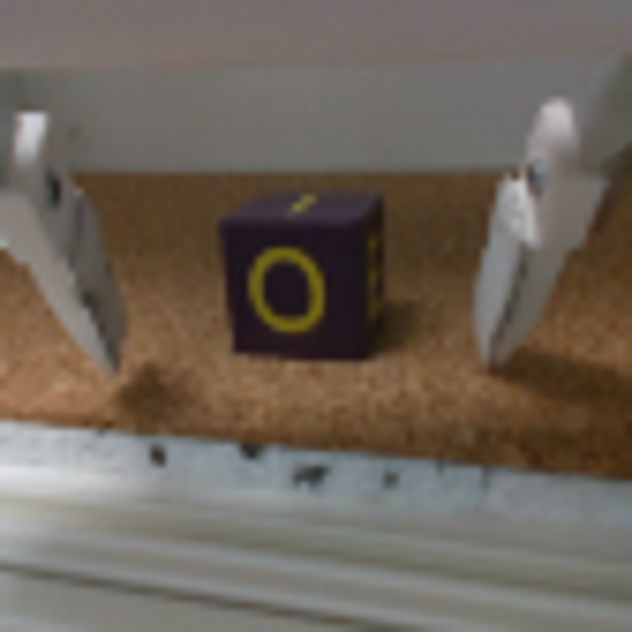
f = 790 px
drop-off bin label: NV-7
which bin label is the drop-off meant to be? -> the drop-off bin label is NV-7.
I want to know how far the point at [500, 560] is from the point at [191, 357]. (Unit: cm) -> They're about 9.9 centimetres apart.
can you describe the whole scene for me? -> a dark purple cube with yellow markings sits on a brown, cork-like surface between two pale gripper fingers. there's a speckled white edge in front of it, and a plain grey surface behind. the picture is quite blurry.
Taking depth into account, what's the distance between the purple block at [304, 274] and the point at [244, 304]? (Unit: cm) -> Roughly 1.9 centimetres in a straight line.
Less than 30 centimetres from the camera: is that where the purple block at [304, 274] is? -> Yes
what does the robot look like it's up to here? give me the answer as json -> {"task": "picking up the dark cube with the gripper"}
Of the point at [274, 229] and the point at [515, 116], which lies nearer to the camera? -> The point at [274, 229] is the nearer one.
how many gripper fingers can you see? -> there are two gripper fingers in view.
